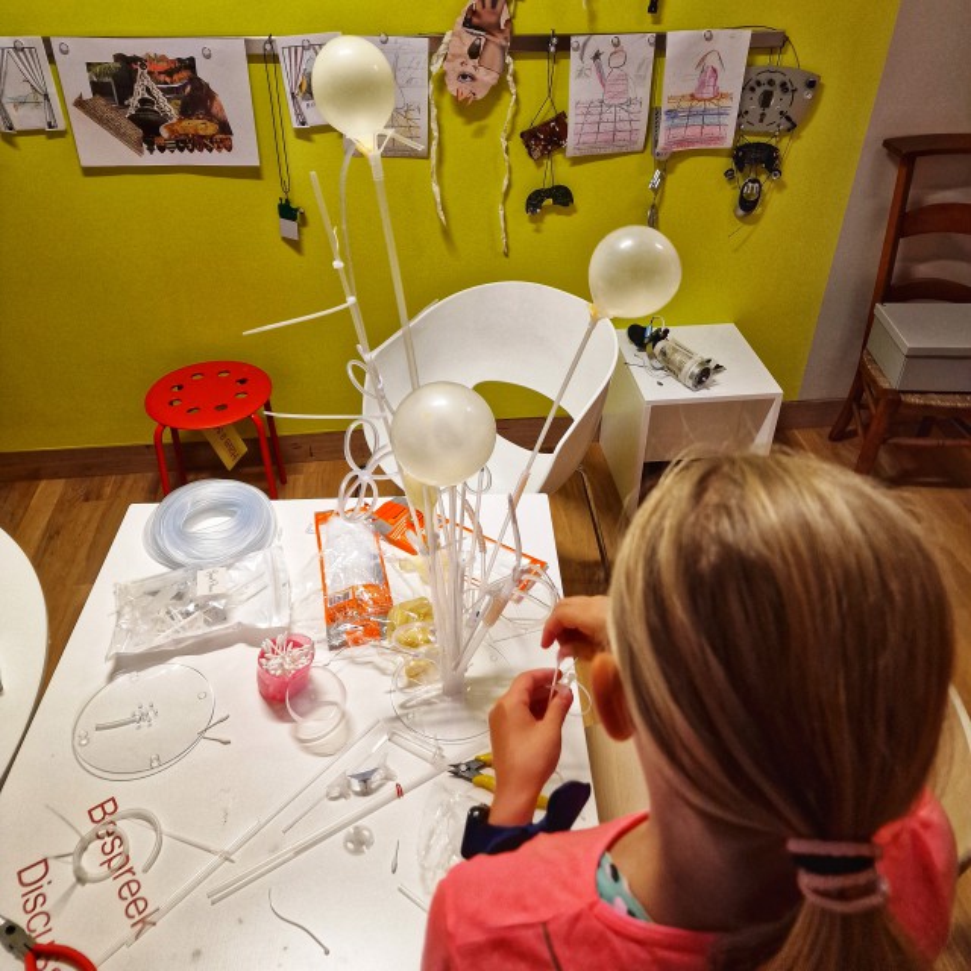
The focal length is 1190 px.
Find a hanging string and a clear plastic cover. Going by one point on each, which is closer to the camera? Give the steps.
Hanging string: pixel (276, 126), depth ≈ 205.8 cm
Clear plastic cover: pixel (143, 721), depth ≈ 131.8 cm
Comparison: 131.8 < 205.8
Closer to the camera: clear plastic cover
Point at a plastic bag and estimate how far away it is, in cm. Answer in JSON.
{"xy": [202, 604], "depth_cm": 143.0}
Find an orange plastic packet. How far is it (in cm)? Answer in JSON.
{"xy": [404, 540], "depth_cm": 154.4}
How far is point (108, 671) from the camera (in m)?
1.373
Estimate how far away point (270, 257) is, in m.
2.211
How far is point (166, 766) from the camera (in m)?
1.275
